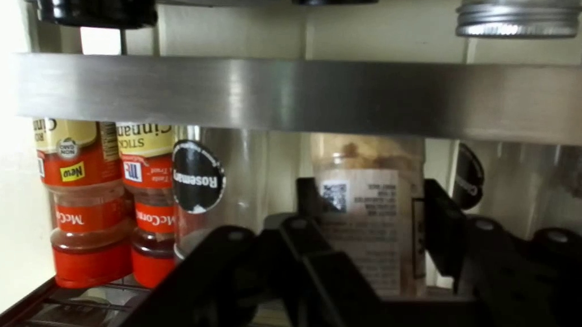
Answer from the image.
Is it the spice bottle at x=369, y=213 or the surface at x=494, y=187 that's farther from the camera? the surface at x=494, y=187
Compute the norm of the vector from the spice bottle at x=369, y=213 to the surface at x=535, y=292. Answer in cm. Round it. My estimate is 6 cm.
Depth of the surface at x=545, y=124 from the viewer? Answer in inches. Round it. Approximately 5 in.
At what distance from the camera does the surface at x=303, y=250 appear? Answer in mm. 110 mm or so.
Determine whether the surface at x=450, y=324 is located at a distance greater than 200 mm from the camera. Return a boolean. false
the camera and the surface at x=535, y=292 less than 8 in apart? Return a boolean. true
